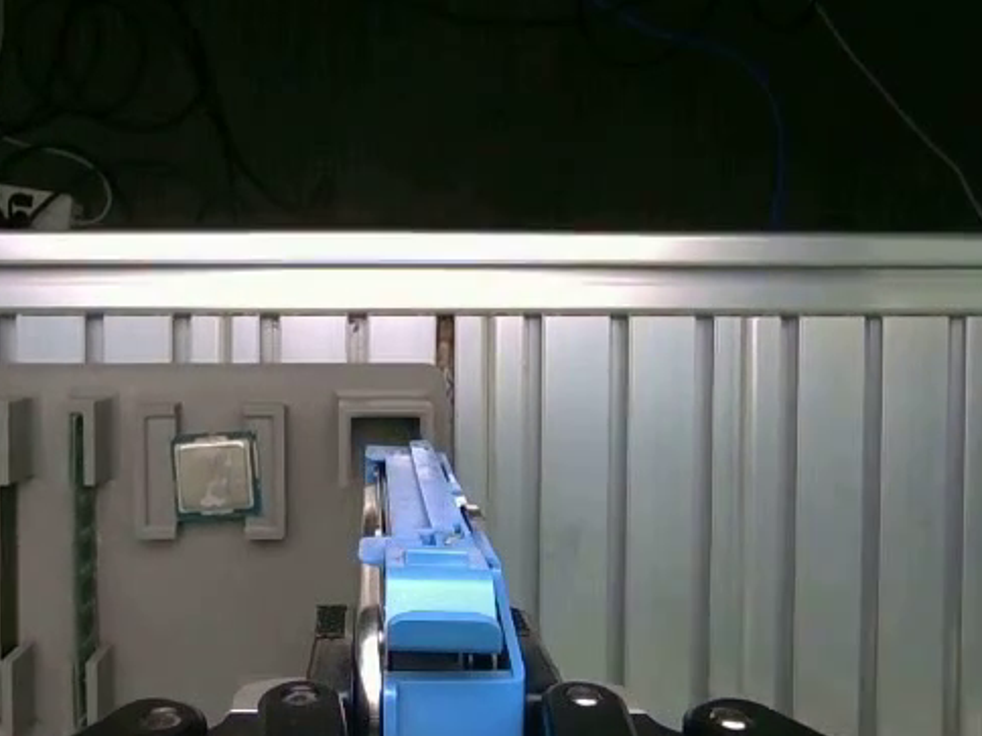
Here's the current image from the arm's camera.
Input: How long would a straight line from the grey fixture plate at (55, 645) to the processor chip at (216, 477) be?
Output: roughly 10.8 cm
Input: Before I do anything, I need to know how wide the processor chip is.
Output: roughly 3.5 cm
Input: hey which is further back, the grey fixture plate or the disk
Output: the grey fixture plate
